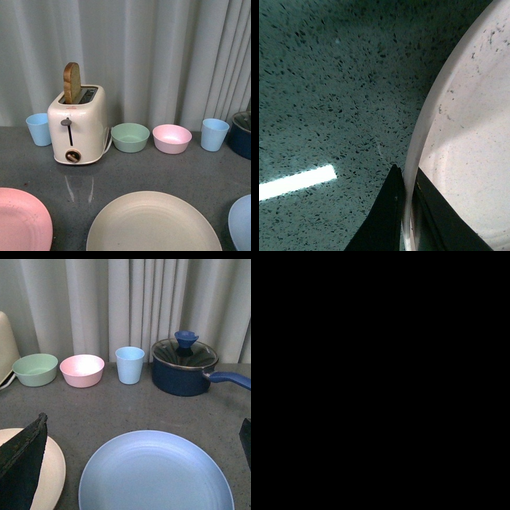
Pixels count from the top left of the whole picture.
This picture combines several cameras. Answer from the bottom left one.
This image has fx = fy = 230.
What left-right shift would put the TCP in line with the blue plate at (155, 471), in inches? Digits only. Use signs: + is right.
1.8

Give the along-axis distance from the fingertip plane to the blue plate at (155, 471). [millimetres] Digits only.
176

